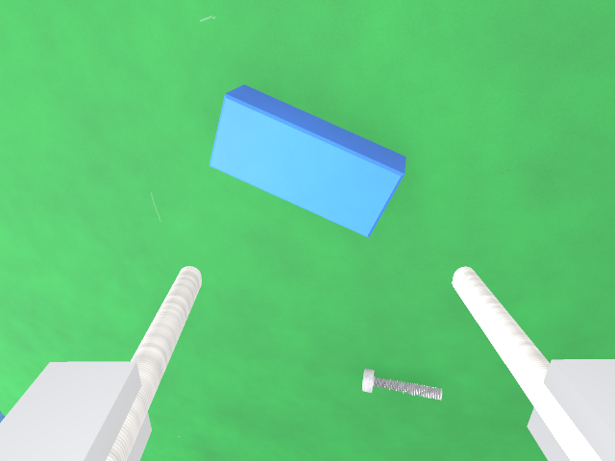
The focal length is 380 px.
The photo places the spot at <119, 126> at a depth of 8.7 inches.
The block at <306, 159> appears at a camera distance of 6.9 inches.
The photo places the spot at <232, 220> at a depth of 9.3 inches.
The spot at <181, 237> lies at a distance from the spot at <119, 126> of about 3.0 inches.
A straight line from the block at <306, 159> to the bolt at <399, 386> would be 6.9 inches long.
